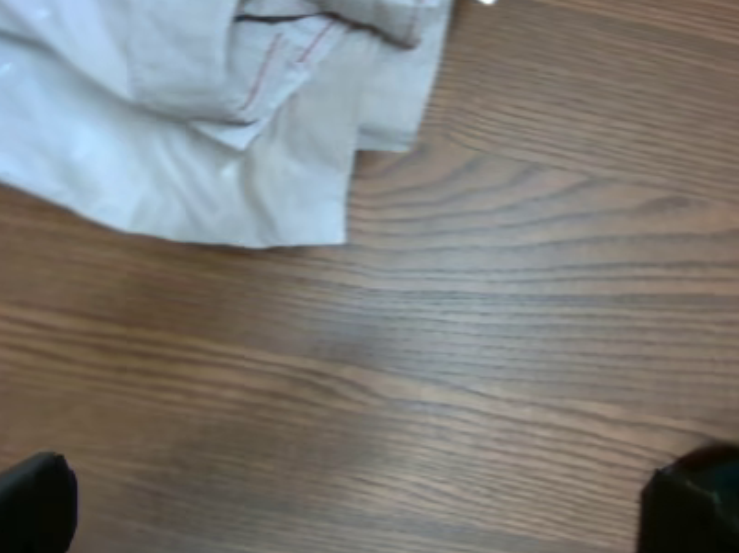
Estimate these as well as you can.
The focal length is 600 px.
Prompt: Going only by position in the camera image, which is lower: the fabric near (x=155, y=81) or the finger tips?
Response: The finger tips

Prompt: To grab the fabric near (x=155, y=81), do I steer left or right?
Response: Left

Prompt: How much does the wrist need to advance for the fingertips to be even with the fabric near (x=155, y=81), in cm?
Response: 15.2 centimetres

